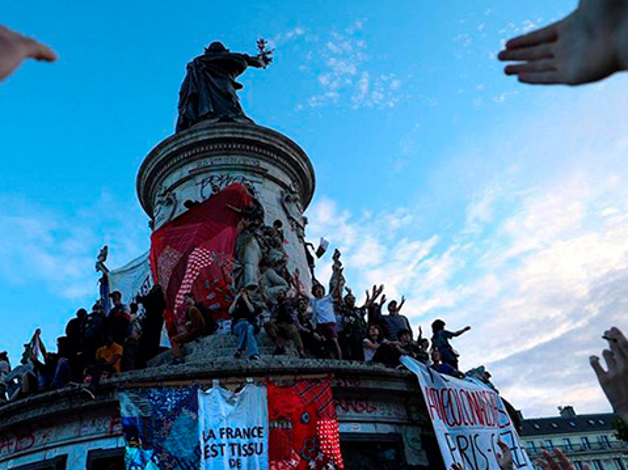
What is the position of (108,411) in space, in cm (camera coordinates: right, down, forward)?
(-430, 368, 980)

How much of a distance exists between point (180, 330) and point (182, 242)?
322 cm

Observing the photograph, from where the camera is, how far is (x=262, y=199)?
17.4 meters

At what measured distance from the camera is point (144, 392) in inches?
360

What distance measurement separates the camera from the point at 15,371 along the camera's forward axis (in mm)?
12324

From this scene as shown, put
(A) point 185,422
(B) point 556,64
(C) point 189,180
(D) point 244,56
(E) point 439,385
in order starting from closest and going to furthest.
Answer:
(B) point 556,64 < (A) point 185,422 < (E) point 439,385 < (C) point 189,180 < (D) point 244,56

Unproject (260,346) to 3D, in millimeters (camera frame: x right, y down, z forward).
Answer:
(-1366, 2769, 12171)

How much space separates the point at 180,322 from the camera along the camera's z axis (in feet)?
45.9

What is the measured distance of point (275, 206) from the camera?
58.2ft

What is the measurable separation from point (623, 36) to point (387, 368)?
1030 cm

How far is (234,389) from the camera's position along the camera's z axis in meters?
9.54

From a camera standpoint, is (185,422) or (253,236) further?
(253,236)

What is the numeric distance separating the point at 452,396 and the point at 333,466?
365 cm

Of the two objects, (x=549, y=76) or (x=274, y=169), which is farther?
(x=274, y=169)

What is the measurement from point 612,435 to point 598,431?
5.67ft

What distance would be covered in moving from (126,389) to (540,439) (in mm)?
76243

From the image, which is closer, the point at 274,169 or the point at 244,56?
the point at 274,169

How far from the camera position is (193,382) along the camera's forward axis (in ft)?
31.2

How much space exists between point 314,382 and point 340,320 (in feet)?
15.5

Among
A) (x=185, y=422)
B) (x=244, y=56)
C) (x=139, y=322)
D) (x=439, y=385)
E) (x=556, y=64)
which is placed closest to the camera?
(x=556, y=64)

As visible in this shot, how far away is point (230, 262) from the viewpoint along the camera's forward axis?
14.8 m

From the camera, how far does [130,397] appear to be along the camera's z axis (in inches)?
355

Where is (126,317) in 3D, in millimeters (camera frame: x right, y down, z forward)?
(-4888, 2139, 12412)
